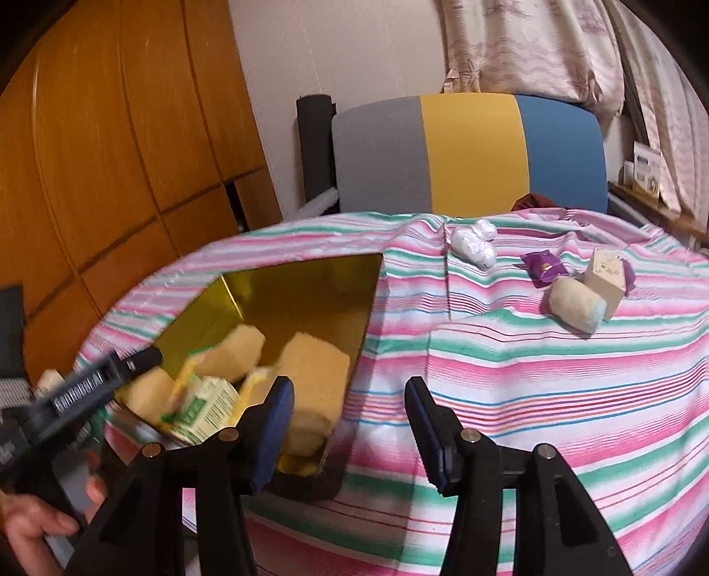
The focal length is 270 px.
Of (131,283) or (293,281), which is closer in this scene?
(293,281)

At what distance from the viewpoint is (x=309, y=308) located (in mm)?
361

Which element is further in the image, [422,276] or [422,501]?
[422,276]

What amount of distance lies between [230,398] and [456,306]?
255mm

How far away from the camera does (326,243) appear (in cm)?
52.7

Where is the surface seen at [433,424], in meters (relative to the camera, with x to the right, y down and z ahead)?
(0.029, 0.039, 0.083)

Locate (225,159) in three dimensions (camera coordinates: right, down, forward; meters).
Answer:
(-0.570, -0.702, 1.035)

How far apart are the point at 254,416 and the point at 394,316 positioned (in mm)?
240

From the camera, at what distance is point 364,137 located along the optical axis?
2.973 feet

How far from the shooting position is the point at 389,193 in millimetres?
965

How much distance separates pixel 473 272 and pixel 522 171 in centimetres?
72.2

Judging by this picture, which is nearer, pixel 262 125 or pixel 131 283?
pixel 131 283

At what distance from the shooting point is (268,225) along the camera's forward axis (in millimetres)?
1393

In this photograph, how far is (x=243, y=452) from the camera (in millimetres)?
71

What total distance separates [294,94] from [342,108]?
11.00 inches

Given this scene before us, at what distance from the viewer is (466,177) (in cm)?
82.0

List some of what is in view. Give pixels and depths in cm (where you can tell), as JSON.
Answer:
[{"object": "chair", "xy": [465, 150], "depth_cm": 77.9}, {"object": "sponge block", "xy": [314, 361]}, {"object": "small beige carton", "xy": [605, 275]}, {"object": "tablecloth", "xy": [509, 377], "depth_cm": 20.8}, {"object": "cream roll", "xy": [574, 305], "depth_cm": 21.1}, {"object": "purple sweet", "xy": [543, 265], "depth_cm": 28.8}]

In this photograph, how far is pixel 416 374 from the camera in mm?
226
